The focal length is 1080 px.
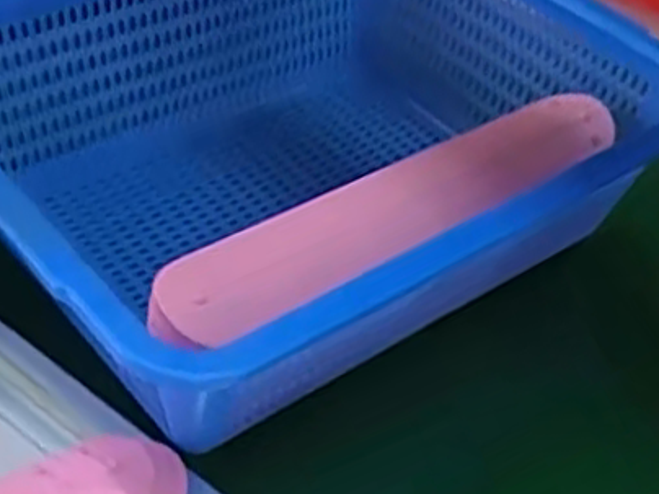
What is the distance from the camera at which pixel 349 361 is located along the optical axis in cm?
55.0

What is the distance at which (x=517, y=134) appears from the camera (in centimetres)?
60.6

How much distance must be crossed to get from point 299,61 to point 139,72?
4.73 inches

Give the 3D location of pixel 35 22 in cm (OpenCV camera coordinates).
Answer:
(-16.3, -12.4, 59.8)

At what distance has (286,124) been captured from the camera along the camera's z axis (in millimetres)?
733

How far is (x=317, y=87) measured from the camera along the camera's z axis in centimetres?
74.2

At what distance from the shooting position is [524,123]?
611 millimetres

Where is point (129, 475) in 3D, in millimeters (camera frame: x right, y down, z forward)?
(-89, 102, 478)

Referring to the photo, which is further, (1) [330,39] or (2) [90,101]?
(1) [330,39]

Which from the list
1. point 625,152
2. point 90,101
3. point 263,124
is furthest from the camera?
point 263,124

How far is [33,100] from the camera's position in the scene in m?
0.627

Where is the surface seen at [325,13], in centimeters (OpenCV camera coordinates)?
(-0.3, -15.7, 73.3)

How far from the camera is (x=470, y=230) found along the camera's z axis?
0.493 m

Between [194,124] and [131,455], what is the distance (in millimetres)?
279

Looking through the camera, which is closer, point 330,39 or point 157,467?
point 157,467

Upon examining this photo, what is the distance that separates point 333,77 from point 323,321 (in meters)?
0.338

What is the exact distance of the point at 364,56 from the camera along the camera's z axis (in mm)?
750

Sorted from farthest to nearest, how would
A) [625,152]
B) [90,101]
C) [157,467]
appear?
1. [90,101]
2. [625,152]
3. [157,467]

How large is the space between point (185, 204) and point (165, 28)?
4.36 inches

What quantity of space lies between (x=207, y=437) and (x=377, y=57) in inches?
13.13

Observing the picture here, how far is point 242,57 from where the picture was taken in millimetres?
711

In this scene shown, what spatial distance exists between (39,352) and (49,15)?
188 mm

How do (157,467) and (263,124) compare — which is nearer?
(157,467)
